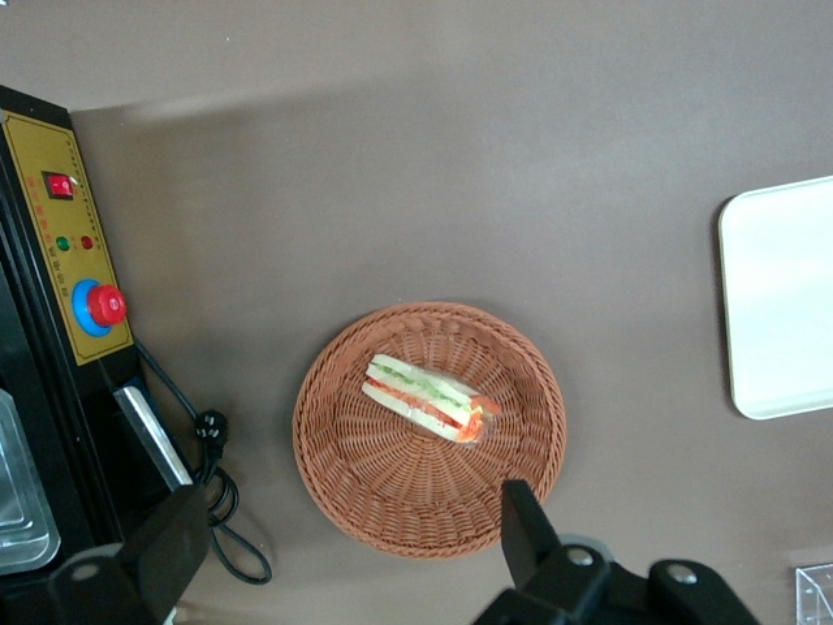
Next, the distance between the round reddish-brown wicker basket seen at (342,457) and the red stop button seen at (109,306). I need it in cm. 29.4
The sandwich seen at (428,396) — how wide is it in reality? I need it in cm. 5.4
